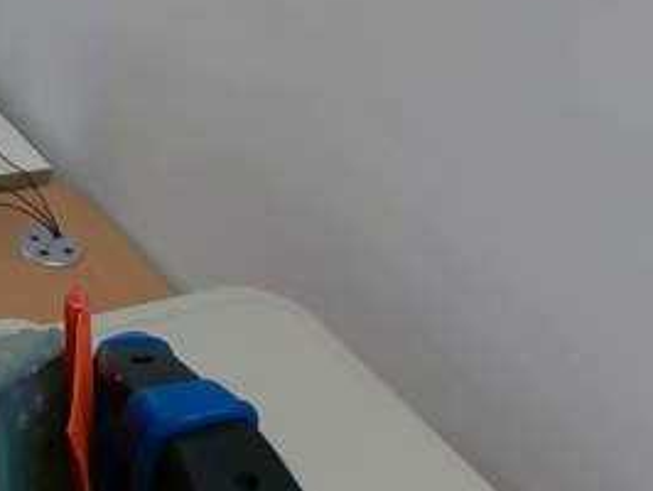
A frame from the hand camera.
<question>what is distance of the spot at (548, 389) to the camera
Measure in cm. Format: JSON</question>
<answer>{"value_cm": 76.3}</answer>
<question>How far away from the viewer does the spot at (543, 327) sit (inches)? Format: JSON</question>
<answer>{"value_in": 29.8}</answer>
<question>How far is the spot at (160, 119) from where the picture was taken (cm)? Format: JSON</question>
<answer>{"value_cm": 104.6}</answer>
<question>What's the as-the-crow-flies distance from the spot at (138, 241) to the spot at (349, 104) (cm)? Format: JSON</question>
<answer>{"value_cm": 36.8}</answer>
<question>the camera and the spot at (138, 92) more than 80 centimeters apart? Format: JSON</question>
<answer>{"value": true}</answer>
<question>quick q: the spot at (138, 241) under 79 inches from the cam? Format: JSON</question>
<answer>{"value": true}</answer>
